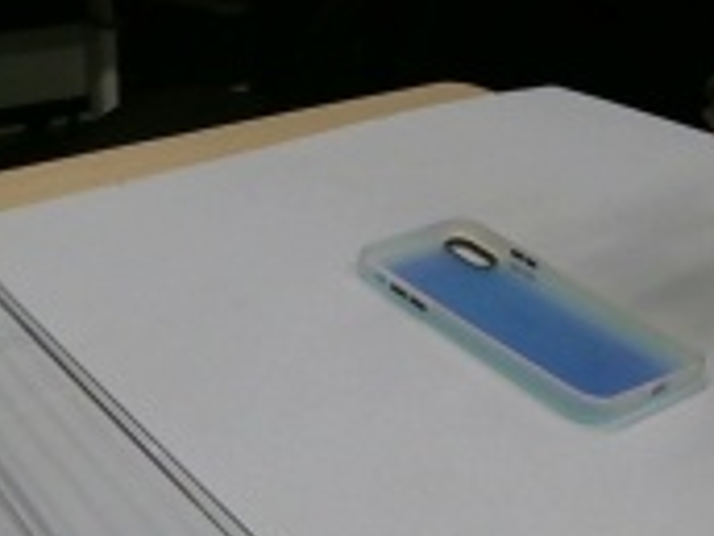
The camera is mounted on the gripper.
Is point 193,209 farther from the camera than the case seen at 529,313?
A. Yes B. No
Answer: A. Yes
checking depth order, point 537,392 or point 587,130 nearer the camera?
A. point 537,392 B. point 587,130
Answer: A. point 537,392
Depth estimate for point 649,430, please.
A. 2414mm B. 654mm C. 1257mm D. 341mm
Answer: D. 341mm
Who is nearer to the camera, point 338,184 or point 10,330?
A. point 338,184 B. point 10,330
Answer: B. point 10,330
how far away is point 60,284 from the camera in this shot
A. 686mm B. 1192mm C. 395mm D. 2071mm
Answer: C. 395mm
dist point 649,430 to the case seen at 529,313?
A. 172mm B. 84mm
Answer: B. 84mm
